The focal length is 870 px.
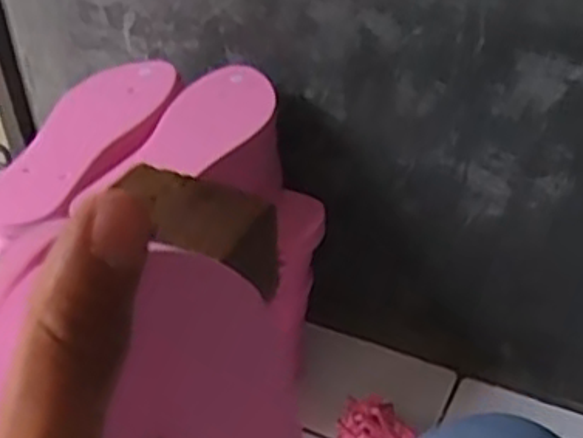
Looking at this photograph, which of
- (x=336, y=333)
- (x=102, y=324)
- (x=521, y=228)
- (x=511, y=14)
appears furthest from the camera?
(x=336, y=333)

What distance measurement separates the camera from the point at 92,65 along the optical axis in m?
0.946

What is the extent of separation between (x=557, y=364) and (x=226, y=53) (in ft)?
1.469

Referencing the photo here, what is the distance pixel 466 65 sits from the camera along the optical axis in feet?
2.429

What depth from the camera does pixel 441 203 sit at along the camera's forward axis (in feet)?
2.722

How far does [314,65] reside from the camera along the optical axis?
81.2 cm

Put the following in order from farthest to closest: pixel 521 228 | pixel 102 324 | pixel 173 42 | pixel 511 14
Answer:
pixel 173 42 > pixel 521 228 > pixel 511 14 > pixel 102 324

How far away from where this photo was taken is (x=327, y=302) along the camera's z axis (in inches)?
38.15

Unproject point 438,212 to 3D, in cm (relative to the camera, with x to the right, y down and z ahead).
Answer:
(14.1, -0.6, 83.7)

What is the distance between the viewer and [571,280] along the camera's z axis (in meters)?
0.805

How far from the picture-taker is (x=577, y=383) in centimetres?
86.6

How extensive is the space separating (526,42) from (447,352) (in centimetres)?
36.1

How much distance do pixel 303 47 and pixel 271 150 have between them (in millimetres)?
100

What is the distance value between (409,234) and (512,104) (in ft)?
0.607

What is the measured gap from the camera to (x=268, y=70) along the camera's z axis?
841mm

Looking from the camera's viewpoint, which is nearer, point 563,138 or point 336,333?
point 563,138

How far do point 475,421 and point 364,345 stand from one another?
0.524m

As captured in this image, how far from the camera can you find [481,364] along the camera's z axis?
0.914m

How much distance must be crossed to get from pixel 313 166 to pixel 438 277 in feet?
0.551

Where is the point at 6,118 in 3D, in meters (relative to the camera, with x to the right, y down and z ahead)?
(-0.363, -0.128, 1.118)

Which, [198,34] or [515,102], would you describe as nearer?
[515,102]

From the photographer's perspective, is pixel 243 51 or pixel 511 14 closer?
pixel 511 14

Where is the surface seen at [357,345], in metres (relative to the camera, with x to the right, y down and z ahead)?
(0.075, 0.143, 0.981)
